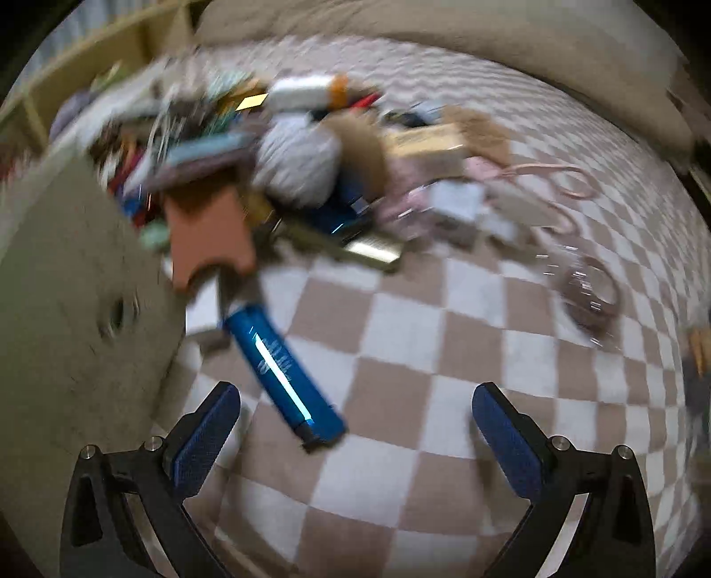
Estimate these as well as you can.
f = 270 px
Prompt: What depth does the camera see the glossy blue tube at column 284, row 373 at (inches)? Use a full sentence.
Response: The estimated depth of the glossy blue tube at column 284, row 373 from the camera is 4.5 in.

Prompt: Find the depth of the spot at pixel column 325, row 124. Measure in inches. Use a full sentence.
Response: The camera sees the spot at pixel column 325, row 124 at a depth of 5.3 in.

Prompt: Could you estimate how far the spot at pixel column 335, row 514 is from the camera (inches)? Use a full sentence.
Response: The spot at pixel column 335, row 514 appears at a camera distance of 3.7 in.

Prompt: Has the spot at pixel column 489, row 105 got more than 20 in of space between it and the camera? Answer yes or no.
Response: No

